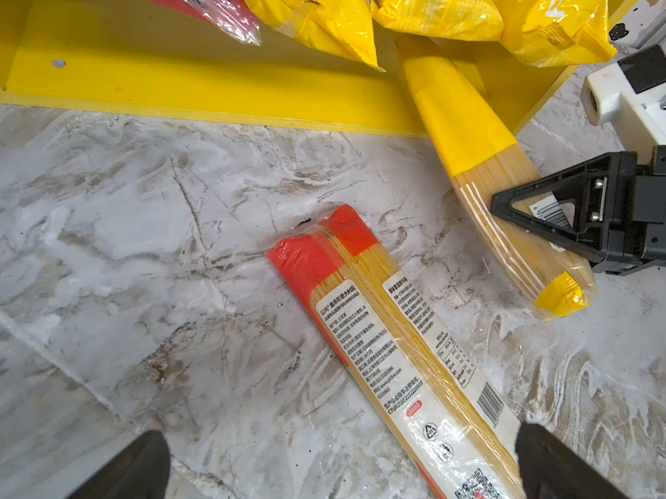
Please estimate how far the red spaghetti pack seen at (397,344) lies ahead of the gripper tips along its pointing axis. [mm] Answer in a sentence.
The approach depth from the fingertips to the red spaghetti pack seen at (397,344) is about 138 millimetres.
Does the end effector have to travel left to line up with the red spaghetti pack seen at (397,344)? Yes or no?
No.
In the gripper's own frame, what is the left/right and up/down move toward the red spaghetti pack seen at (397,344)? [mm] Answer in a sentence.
To center the red spaghetti pack seen at (397,344) on the tool axis, the gripper moves 41 millimetres right and 83 millimetres down.
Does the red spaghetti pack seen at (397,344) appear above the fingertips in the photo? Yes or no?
Yes.
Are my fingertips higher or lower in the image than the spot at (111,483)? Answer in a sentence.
The fingertips are higher in the image.
